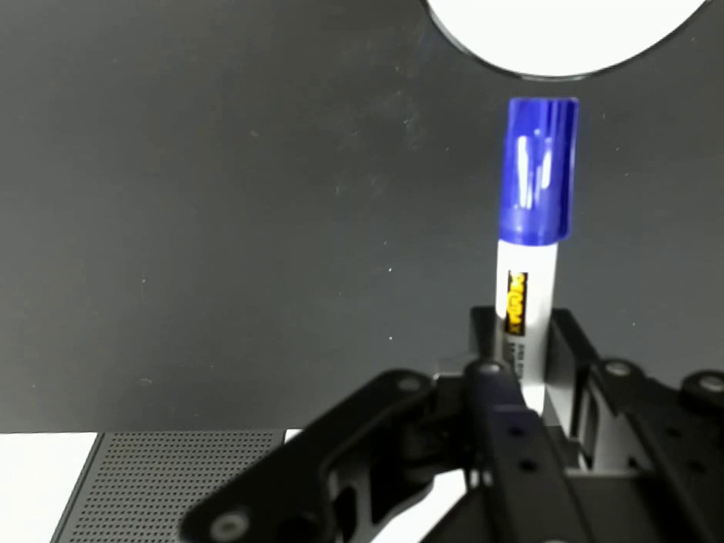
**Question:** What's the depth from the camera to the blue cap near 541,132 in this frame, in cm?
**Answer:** around 14.0cm

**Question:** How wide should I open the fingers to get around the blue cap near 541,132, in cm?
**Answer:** around 1.8cm

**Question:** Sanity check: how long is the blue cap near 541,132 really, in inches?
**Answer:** around 1.4in

